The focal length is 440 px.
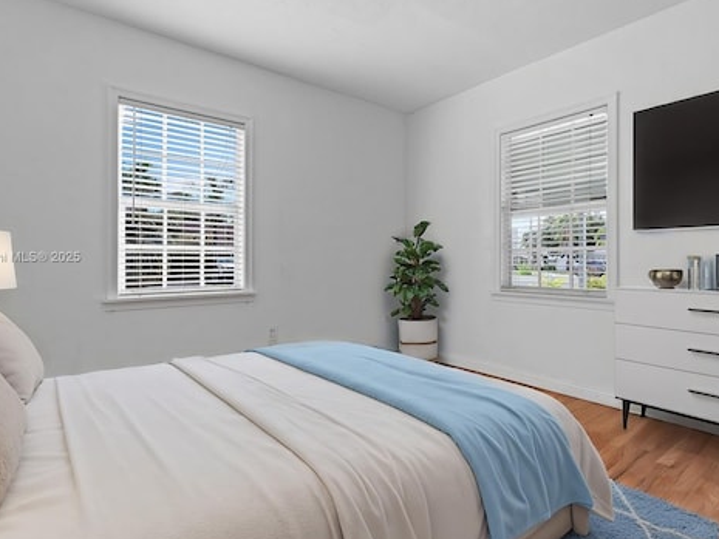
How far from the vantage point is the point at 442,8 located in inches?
113

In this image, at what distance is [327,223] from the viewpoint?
14.1 feet

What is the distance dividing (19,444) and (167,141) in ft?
9.33

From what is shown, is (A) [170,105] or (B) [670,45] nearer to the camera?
(B) [670,45]

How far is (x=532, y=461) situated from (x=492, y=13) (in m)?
2.83

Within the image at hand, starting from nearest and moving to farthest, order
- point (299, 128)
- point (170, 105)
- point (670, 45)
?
point (670, 45), point (170, 105), point (299, 128)

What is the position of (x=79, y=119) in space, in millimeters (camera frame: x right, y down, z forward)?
(-1913, -1033, 3067)

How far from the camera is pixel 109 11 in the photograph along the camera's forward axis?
304cm

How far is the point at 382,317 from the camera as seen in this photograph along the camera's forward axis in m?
4.72

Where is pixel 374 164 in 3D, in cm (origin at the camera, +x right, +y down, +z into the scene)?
(17, -112, 463)

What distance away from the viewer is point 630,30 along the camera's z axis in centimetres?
299

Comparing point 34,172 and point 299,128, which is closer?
point 34,172

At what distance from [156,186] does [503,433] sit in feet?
10.2

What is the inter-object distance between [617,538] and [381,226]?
348 cm

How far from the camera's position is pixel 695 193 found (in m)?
2.70

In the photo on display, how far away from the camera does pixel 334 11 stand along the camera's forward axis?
2931 millimetres

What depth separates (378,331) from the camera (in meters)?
4.70

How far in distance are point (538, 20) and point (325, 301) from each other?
9.51 feet

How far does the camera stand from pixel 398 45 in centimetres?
339

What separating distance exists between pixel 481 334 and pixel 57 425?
3.46 meters

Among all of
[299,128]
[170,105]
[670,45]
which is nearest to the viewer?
[670,45]

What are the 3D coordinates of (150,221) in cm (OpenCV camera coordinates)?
(-158, -37, 340)
